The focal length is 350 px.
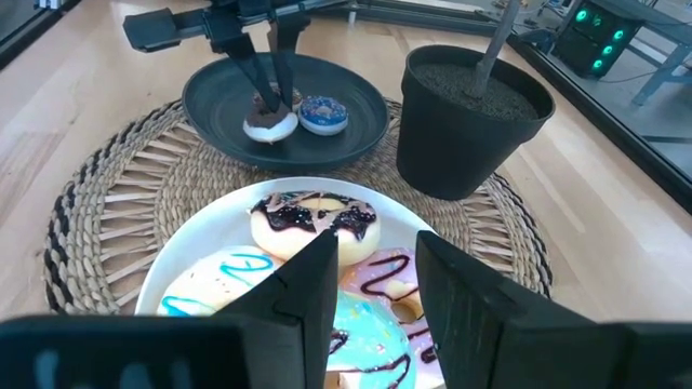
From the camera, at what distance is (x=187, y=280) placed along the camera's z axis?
0.187m

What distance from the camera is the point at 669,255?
32.3 cm

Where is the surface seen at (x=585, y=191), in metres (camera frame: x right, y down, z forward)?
(0.255, -0.001, 0.374)

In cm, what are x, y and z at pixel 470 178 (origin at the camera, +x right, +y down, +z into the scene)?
(10.6, -1.2, 29.8)

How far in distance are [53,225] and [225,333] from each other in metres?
0.268

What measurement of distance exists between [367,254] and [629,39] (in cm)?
368.3

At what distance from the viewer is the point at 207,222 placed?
0.233m

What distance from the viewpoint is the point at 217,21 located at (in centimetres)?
25.6

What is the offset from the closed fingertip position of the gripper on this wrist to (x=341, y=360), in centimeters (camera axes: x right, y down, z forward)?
(-1.2, 4.7, 2.9)

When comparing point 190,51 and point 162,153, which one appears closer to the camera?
point 162,153

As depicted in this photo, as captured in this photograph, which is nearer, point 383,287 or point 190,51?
point 383,287

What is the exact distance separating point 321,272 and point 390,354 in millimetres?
86

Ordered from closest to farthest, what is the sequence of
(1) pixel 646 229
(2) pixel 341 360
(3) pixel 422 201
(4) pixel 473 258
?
(4) pixel 473 258 < (2) pixel 341 360 < (3) pixel 422 201 < (1) pixel 646 229

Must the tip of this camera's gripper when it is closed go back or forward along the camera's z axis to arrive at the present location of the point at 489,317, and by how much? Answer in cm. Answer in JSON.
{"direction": "back", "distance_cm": 4.6}

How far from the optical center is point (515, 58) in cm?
62.6

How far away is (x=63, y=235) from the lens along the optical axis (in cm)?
23.0

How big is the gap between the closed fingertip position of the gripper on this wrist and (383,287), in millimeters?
102

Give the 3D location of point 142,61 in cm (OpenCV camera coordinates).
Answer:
(-23.8, -15.4, 41.0)

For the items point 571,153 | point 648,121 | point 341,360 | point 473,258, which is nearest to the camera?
point 473,258

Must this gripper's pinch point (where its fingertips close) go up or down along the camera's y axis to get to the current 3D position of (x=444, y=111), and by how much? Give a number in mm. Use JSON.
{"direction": "up", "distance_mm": 77}

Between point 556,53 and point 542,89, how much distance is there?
3.722m

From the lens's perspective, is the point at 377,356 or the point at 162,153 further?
the point at 162,153

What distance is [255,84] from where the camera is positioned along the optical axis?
292mm

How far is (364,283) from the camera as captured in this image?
0.204 meters

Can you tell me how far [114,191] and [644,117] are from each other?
130.62 inches

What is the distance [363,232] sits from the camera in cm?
19.9

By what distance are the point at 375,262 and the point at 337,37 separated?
44.9 cm
